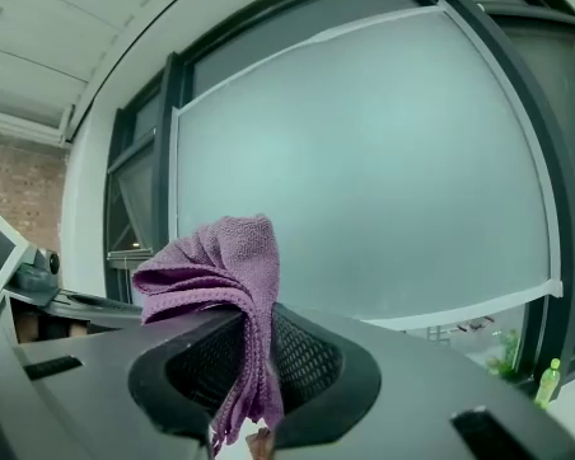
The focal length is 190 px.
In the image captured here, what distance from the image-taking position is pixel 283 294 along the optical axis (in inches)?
28.16

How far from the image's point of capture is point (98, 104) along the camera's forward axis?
1.106 meters

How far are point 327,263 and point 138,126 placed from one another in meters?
1.933

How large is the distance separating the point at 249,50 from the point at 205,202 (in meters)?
0.992

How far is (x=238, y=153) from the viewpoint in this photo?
808 millimetres

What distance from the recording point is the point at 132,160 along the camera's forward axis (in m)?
1.117

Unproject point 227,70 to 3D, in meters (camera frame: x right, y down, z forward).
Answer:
(-0.356, -1.010, 0.939)

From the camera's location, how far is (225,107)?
84.7 cm

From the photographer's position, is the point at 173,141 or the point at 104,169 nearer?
the point at 173,141

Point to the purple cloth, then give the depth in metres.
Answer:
(215, 271), 0.096 metres

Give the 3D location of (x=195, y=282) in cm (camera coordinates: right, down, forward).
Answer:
(-4.8, 2.9, 9.3)

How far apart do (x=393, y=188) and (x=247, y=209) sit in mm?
550

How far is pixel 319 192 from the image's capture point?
0.673 meters

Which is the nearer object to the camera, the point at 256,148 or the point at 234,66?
the point at 256,148

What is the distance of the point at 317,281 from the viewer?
2.200ft

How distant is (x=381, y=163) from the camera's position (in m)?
0.595

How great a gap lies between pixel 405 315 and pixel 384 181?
0.436 meters

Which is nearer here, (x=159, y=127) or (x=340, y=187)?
(x=340, y=187)
